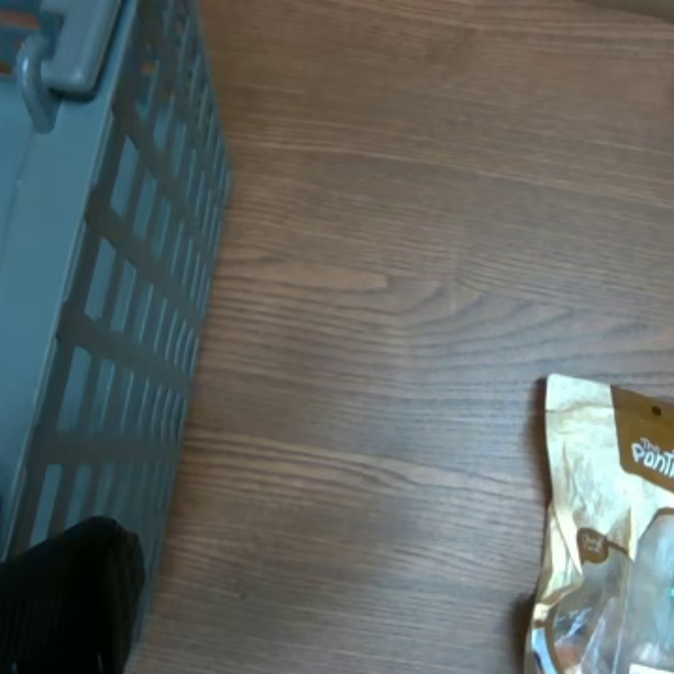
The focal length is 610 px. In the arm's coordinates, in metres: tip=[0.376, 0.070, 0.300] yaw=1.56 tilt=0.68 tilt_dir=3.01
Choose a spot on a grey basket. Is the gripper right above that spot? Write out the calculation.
Grey basket: pixel (21, 403)
Where the gripper would land: (373, 494)
Error right in the picture ≈ -0.080 m
Error up in the picture ≈ 0.025 m
Picture right, in the arm's axes = (cos(yaw), sin(yaw)) = (cos(1.56), sin(1.56)) = (0.011, 1.000)
Picture up, in the arm's axes = (-sin(yaw), cos(yaw)) = (-1.000, 0.011)
Move = error right × picture right + error up × picture up = -0.080 × (0.011, 1.000) + 0.025 × (-1.000, 0.011) = (-0.026, -0.080) m
Target = tip + move = (0.376, 0.070) + (-0.026, -0.080) = (0.350, -0.010) m
Distance to move = √((-0.026)² + (-0.080)²) = 0.084 m
Lined up (within 0.02 m)? 0.084 ≥ 0.02, so no
